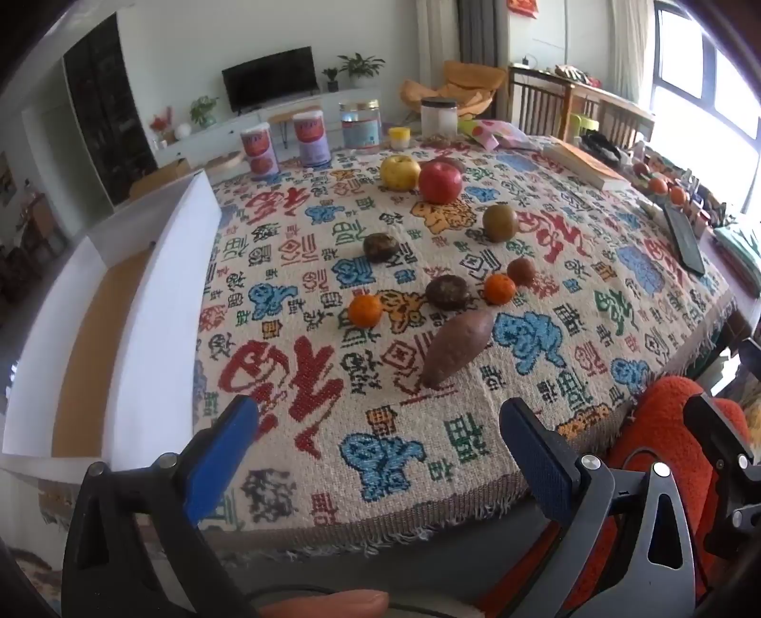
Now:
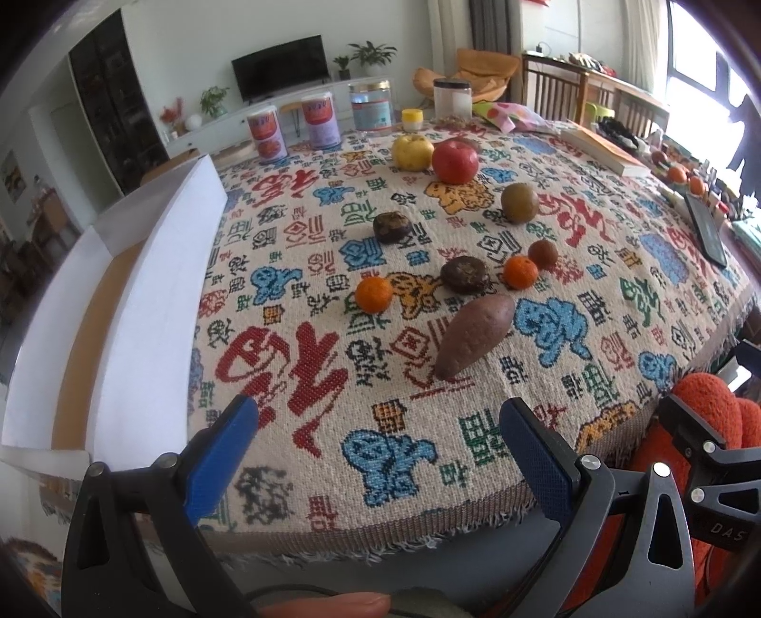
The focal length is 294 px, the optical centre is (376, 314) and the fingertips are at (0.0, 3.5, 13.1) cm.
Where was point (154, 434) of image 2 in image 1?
[162, 443]
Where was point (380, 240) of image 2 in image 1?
[370, 259]
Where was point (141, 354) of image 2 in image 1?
[150, 365]
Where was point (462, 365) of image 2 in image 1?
[446, 374]
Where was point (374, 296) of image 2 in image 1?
[365, 312]
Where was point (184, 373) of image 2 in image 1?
[188, 384]
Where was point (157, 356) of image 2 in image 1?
[164, 368]
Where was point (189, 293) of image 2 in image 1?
[187, 307]
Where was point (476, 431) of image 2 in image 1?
[460, 432]
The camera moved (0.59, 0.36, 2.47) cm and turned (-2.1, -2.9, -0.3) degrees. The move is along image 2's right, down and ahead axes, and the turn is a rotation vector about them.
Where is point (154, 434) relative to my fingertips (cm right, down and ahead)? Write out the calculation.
Match in image 1: (162, 443)
Lens distortion: too large to triangulate
Depth ≈ 15.3 cm
Right of the camera ≈ -16.0 cm
Down from the camera ≈ 8.6 cm
Offset = (right, down, depth) - fingertips = (-16.0, 8.6, 15.3) - (0.0, 3.5, 13.1) = (-16.0, 5.1, 2.2) cm
Would closing now pinch that exact spot? no
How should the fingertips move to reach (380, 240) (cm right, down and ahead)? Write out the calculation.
Match in image 1: (370, 259)
Lens distortion: small
Without the rotation = (370, 259) rotated by (2.1, 2.9, 0.3) degrees = (385, 248)
Parallax in y = 248 - 240 = 8 px, too small to triangulate
Depth ≈ 30.5 cm
Right of the camera ≈ 0.4 cm
Down from the camera ≈ -7.9 cm
Offset = (right, down, depth) - fingertips = (0.4, -7.9, 30.5) - (0.0, 3.5, 13.1) = (0.4, -11.4, 17.4) cm
Would closing now pinch that exact spot? no
